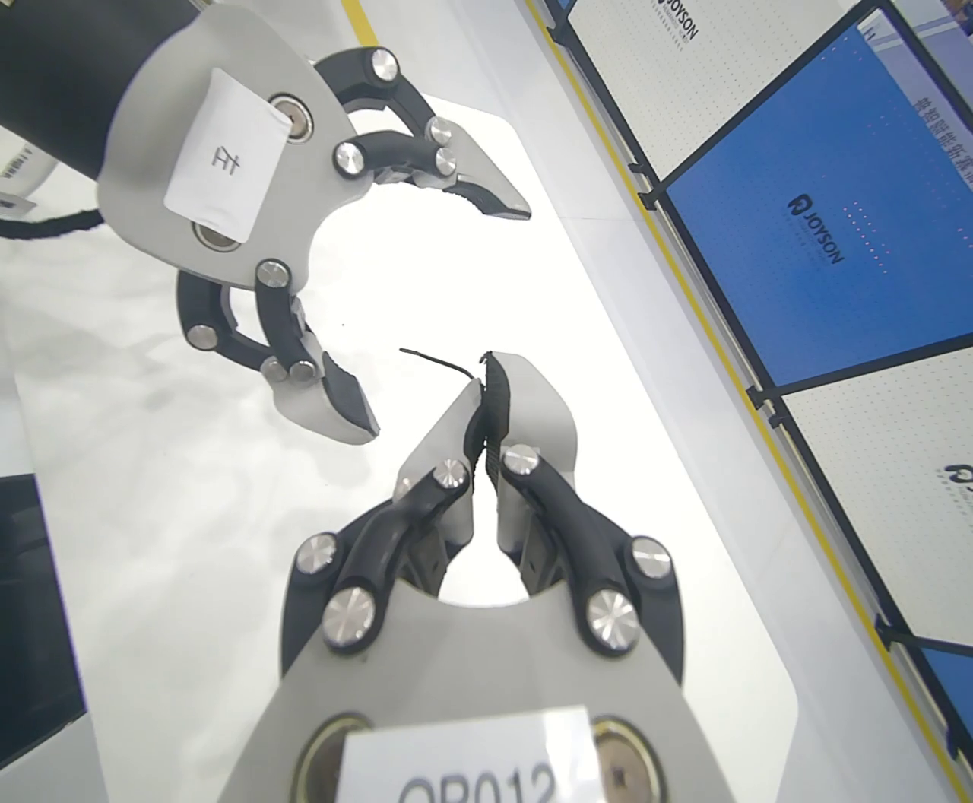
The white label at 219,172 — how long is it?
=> 3.9 cm.
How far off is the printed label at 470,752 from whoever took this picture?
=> 4.4 cm.
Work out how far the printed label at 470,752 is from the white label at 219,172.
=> 13.9 cm.
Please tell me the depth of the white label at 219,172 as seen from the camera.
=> 9.4 cm.
